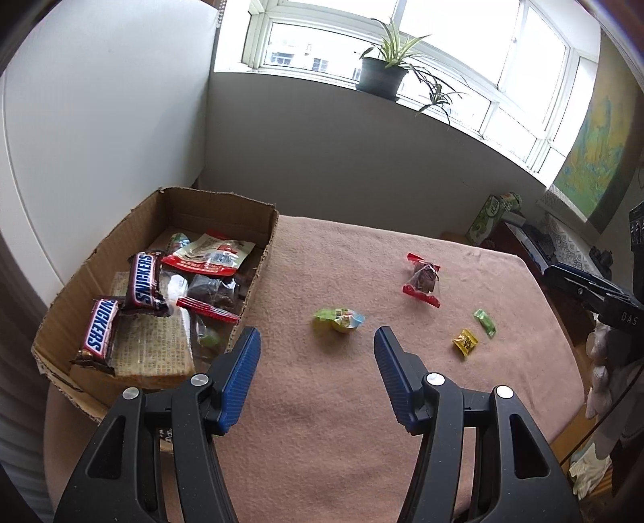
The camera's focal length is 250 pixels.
As far as I can tell, the surface at (516, 318) is 12.8 inches from the camera.
As far as I can tell, the surface at (393, 106) is 24.1 inches from the camera.
As far as I can tell, the surface at (388, 146) is 27.9 inches from the camera.
As far as I can tell, the surface at (453, 367) is 9.5 inches from the camera.
